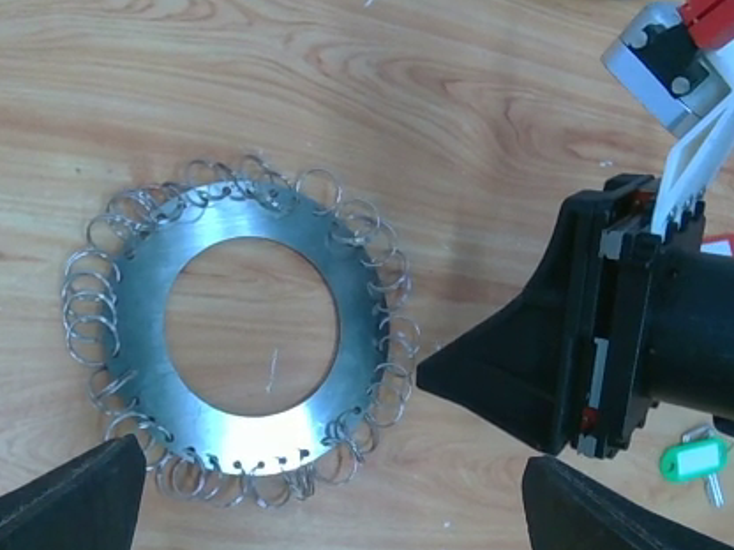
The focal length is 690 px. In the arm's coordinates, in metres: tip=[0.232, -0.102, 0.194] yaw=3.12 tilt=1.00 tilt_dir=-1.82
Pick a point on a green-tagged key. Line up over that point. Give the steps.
Green-tagged key: pixel (699, 459)
Where the gripper would land: (203, 449)
Offset right in the picture ~ 0.297 m
Offset up in the picture ~ -0.001 m
Picture right, in the arm's axes = (cos(yaw), sin(yaw)) = (cos(3.12), sin(3.12)) = (-1.000, 0.022)
Picture up, in the arm's axes = (-sin(yaw), cos(yaw)) = (-0.022, -1.000)
Move = offset right * picture right + offset up * picture up = 0.297 * (-1.000, 0.022) + (-0.001) * (-0.022, -1.000) = (-0.297, 0.008) m
New position = tip + move = (0.232, -0.102) + (-0.297, 0.008) = (-0.065, -0.094) m
Length of the move = sqrt((-0.297)**2 + 0.008**2) = 0.297 m
Already lined up (within 0.02 m)? 0.297 >= 0.02, so no
